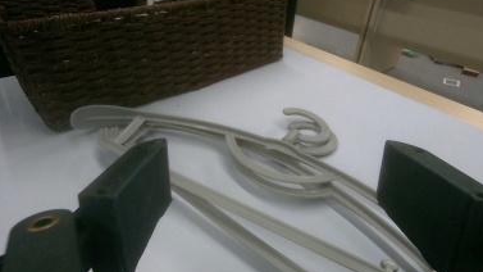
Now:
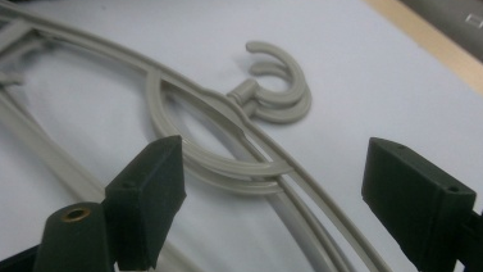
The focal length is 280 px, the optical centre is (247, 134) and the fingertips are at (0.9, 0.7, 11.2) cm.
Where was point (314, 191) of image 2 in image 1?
[359, 187]
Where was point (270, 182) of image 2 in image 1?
[325, 188]
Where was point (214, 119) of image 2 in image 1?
[276, 158]
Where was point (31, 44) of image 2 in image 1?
[142, 132]
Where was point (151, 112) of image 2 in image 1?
[235, 155]
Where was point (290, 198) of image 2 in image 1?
[344, 197]
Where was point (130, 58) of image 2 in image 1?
[210, 128]
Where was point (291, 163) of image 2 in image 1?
[337, 173]
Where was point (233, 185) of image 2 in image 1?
[299, 192]
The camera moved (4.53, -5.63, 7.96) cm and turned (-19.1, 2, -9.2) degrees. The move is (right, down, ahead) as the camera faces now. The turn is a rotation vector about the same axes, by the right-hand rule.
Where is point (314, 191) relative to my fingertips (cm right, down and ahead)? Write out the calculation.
Same point in image 1: (359, 187)
Lens distortion: small
Without the rotation = (359, 187) rotated by (19.1, -2, 9.2) degrees = (344, 109)
Shift in y = 109 - 191 = -82 px
Pixels from centre = 109 - 134 = -25 px
Depth = (focal length · move down - pixels from centre · move ahead) / shift = (280 · (-5.63) - (-25) · 7.96) / (-82) = (-1576.4 - (-199)) / (-82) = -1377.4 / (-82) = 16.8 cm
Right of the camera = (x - centre x) · depth / focal length = (314 - 247) · 16.8 / 280 = 4.0 cm
Down from the camera = (y - centre y) · depth / focal length = (191 - 134) · 16.8 / 280 = 3.4 cm
Offset = (right, down, depth) - fingertips = (4.0, 3.4, 16.8) - (0.9, 0.7, 11.2) = (3.1, 2.7, 5.6) cm
Would closing now pinch that exact spot? no
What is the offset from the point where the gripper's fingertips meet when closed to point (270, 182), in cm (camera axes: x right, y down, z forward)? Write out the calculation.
Same point in image 1: (325, 188)
Lens distortion: small
Without the rotation = (325, 188) rotated by (19.1, -2, 9.2) degrees = (312, 105)
Shift in y = 105 - 182 = -77 px
Pixels from centre = 105 - 134 = -29 px
Depth = (focal length · move down - pixels from centre · move ahead) / shift = (280 · (-5.63) - (-29) · 7.96) / (-77) = (-1576.4 - (-230.84)) / (-77) = -1345.56 / (-77) = 17.5 cm
Right of the camera = (x - centre x) · depth / focal length = (270 - 247) · 17.5 / 280 = 1.4 cm
Down from the camera = (y - centre y) · depth / focal length = (182 - 134) · 17.5 / 280 = 3.0 cm
Offset = (right, down, depth) - fingertips = (1.4, 3.0, 17.5) - (0.9, 0.7, 11.2) = (0.5, 2.3, 6.3) cm
Would closing now pinch that exact spot? no
